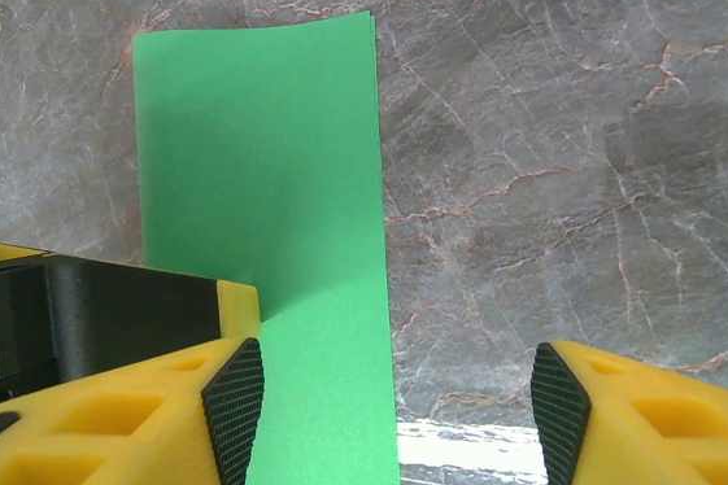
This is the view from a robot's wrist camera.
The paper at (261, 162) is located 10 cm from the end effector's fingertips.
